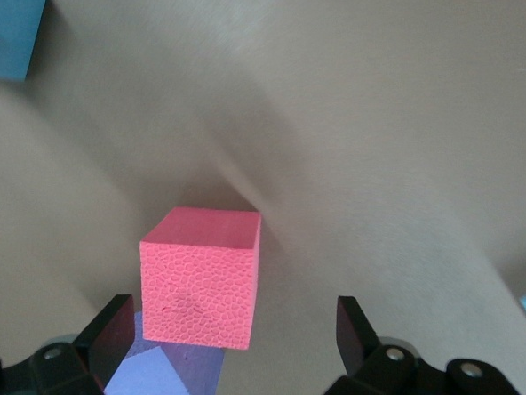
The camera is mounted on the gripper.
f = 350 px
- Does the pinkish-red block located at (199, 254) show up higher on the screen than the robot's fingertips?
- yes
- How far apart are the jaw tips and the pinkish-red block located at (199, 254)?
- 3.6 cm
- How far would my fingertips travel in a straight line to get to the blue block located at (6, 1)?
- 20.9 cm
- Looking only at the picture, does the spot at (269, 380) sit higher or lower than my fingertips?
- lower
